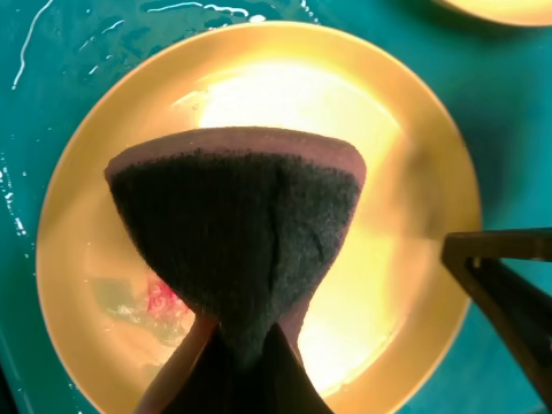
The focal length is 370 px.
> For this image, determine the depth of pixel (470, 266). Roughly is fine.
The distance from the camera to pixel (470, 266) is 17 centimeters.
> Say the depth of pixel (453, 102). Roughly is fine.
Along the camera's viewing axis, pixel (453, 102) is 19 centimeters out.
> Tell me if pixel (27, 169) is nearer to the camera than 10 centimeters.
No
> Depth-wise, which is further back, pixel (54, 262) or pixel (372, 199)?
Measured from the camera, the farther of pixel (54, 262) and pixel (372, 199) is pixel (372, 199).
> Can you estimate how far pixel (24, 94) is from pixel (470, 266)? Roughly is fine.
The actual distance between pixel (470, 266) and pixel (24, 94) is close to 19 centimeters.
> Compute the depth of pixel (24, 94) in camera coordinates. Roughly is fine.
The camera is separated from pixel (24, 94) by 13 centimeters.
